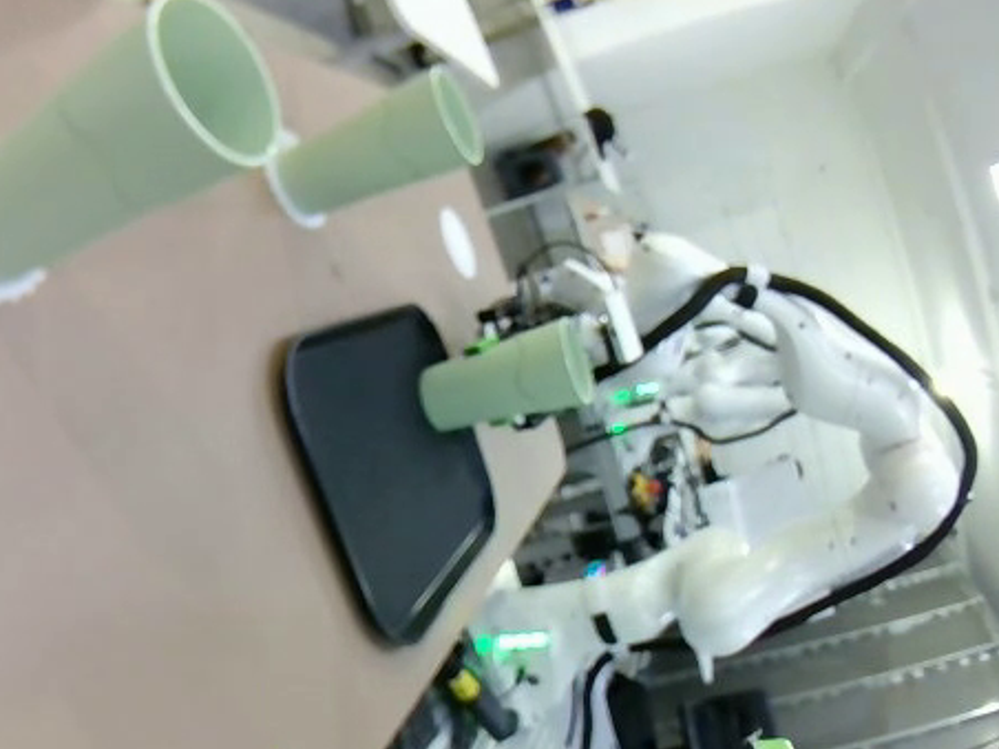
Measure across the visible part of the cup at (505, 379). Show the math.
Real size ≈ 6.9 cm
Opposite edges: (494, 346), (516, 413)
Size in the image = sqrt((516 - 494)^2 + (413 - 346)^2) = 71 px
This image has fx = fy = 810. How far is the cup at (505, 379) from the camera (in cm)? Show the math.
Depth = focal length * real size / size in the image = 810 * 6.9 / 71 = 78.7 cm
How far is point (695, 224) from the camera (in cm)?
487.6
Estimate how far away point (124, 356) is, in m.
0.433
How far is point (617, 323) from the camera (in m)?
0.840
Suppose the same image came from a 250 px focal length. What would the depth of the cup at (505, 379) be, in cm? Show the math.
Depth = focal length * real size / size in the image = 250 * 6.9 / 71 = 24.3 cm
